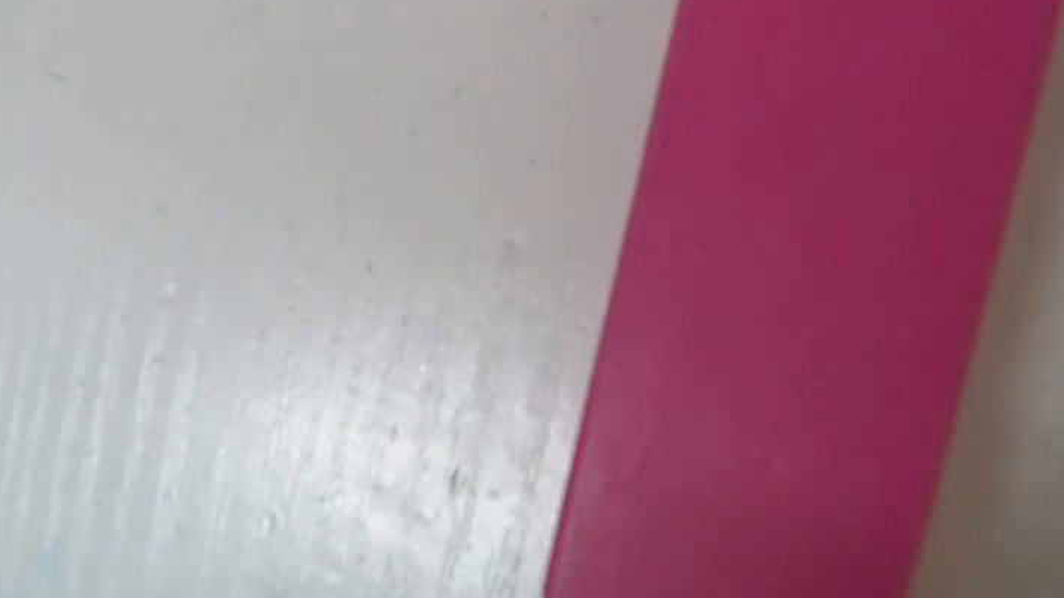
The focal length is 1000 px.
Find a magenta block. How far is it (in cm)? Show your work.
Pixel: (809, 288)
Endpoints: (621, 247), (980, 332)
Size in pixels = √((980 − 621)² + (332 − 247)²) = 369 px
Real size ≈ 2.9 cm
Distance = focal length × real size ÷ size in pixels = 1000 × 2.9 ÷ 369 = 7.9 cm
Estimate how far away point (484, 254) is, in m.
0.104
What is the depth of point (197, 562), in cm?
11.4
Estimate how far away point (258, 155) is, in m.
0.111
